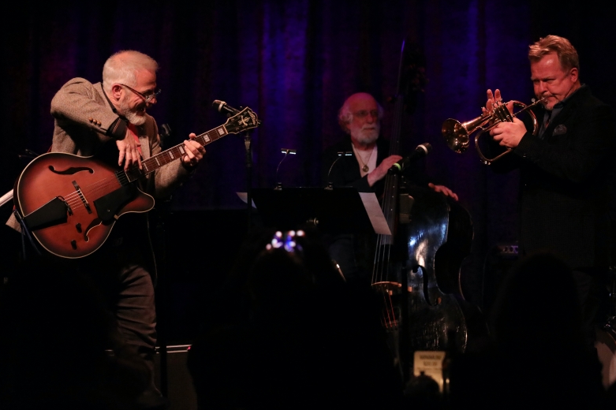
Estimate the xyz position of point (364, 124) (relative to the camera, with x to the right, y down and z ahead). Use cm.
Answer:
(45, -64, 1042)

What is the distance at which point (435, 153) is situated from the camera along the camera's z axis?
36.6 ft

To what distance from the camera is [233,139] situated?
37.4ft

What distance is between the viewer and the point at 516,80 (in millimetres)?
10997

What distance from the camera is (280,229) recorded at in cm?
777

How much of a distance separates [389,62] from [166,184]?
4219 millimetres

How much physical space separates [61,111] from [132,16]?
15.1ft

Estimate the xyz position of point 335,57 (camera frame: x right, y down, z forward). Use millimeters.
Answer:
(242, -1289, 11338)

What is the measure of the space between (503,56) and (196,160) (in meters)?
4.61

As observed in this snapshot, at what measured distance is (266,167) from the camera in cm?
1122

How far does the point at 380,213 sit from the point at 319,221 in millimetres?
409

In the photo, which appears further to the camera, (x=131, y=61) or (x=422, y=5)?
(x=422, y=5)

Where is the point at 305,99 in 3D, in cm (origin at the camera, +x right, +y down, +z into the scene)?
(-2, -92, 1136)

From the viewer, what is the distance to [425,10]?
11.2 metres

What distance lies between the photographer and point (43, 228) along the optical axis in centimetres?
657

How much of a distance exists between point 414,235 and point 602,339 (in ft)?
4.85

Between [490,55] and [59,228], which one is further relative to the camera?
[490,55]

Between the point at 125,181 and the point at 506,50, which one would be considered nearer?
the point at 125,181

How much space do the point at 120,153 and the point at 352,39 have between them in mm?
4854

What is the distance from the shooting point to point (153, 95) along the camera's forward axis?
24.4ft

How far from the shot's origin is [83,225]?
6.71 metres
